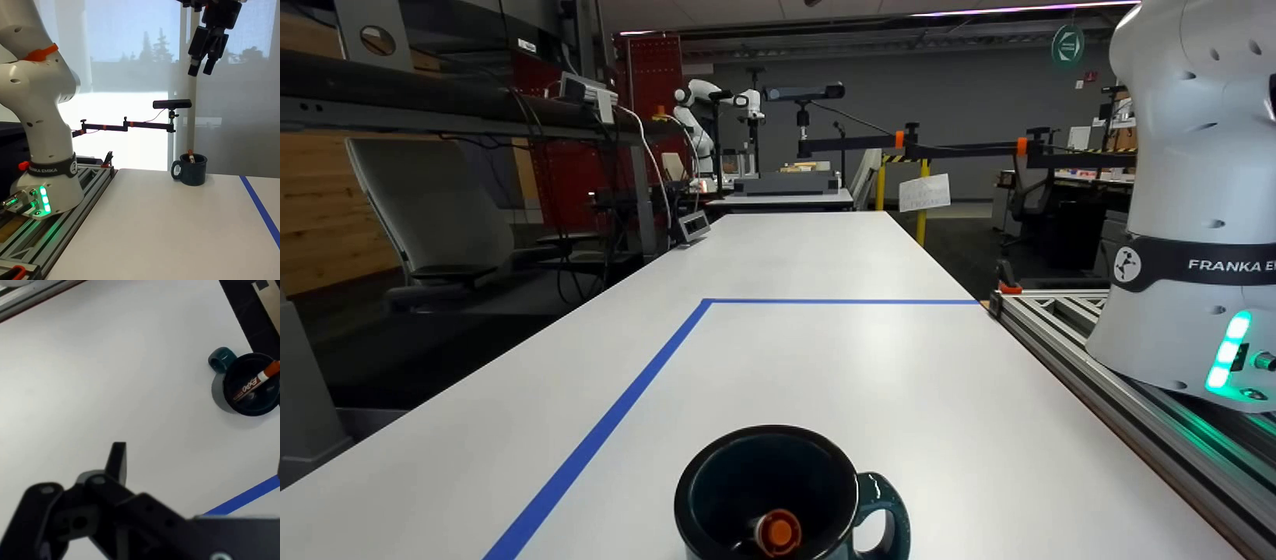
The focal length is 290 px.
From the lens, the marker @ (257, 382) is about 470 millimeters away.
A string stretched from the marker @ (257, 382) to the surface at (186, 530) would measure 440 millimeters.
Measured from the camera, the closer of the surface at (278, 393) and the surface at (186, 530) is the surface at (186, 530).
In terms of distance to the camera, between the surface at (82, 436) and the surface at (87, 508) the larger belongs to the surface at (82, 436).
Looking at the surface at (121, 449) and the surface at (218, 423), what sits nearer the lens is the surface at (121, 449).
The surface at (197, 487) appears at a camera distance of 559 millimeters.
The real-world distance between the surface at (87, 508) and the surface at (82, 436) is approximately 449 millimeters.
